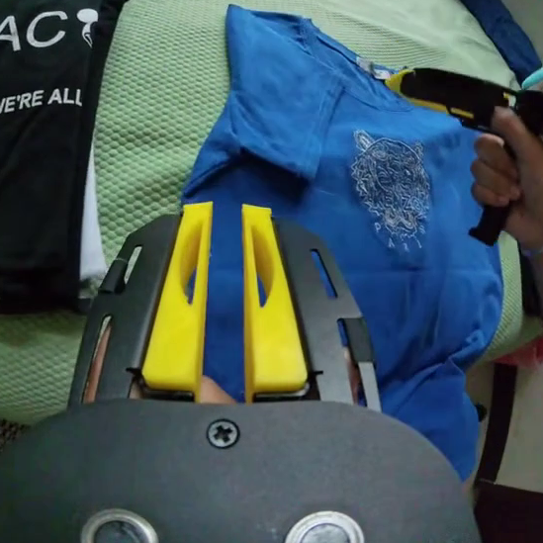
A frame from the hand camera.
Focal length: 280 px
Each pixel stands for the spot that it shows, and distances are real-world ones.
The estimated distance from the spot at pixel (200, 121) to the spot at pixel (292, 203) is 0.12 meters.
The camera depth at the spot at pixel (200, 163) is 0.22 meters.
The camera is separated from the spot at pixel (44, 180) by 0.14 meters.
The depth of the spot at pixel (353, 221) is 0.29 meters.
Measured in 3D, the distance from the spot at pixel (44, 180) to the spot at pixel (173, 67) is 0.18 meters.
